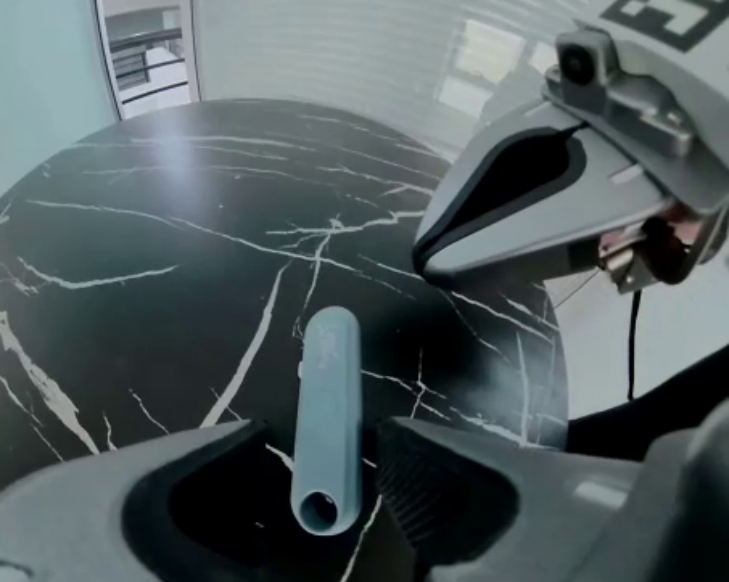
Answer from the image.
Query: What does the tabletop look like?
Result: It is a dark, rounded surface with white marble-like veins.
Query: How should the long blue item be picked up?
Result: Grip gently around its middle.
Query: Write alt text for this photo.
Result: A gripper's open jaws sit around a slim pale blue object on a table, with another gripper at the upper right.
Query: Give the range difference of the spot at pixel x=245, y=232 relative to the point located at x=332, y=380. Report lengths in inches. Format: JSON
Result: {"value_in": 2.9}
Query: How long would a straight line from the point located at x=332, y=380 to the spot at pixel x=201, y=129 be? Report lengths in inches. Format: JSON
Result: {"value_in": 16.6}
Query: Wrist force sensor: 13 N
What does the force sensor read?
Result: 13 N
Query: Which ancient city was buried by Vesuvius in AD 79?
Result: Pompeii
